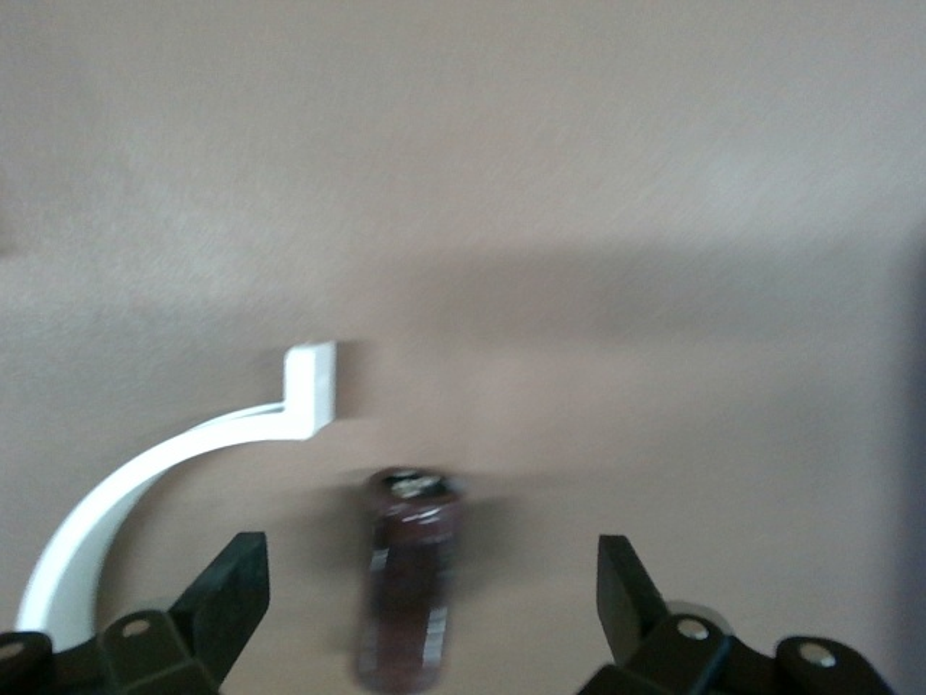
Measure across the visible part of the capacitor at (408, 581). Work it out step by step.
Actual span ≈ 2.4 cm
Edges: (368, 578), (450, 585)
Apparent span = √((450 − 368)² + (585 − 578)²) = 82 px
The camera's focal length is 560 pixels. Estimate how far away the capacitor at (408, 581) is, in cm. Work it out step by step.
Distance = focal length × actual span ÷ apparent span = 560 × 2.4 ÷ 82 = 16.4 cm
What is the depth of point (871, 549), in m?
0.19
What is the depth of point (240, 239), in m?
0.17
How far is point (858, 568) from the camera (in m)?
0.19
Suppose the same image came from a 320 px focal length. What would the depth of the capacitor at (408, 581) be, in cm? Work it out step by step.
Distance = focal length × actual span ÷ apparent span = 320 × 2.4 ÷ 82 = 9.4 cm
